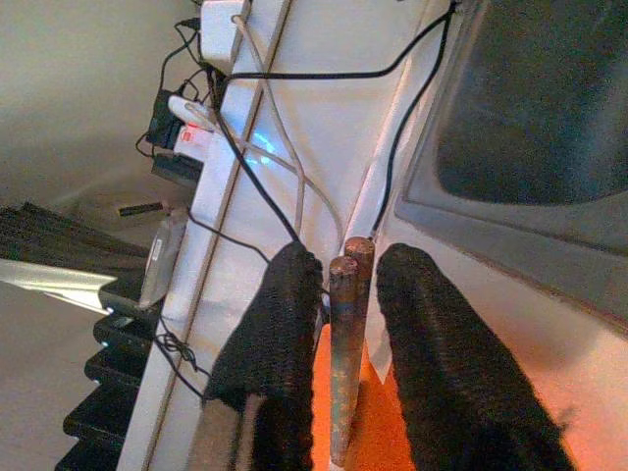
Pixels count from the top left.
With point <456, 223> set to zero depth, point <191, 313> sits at 26.6 centimeters.
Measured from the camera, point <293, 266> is 9.2 centimeters away.
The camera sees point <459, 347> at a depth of 6.7 centimeters.
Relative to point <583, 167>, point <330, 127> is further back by 11.2 centimeters.
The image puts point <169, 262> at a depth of 50.1 centimeters.
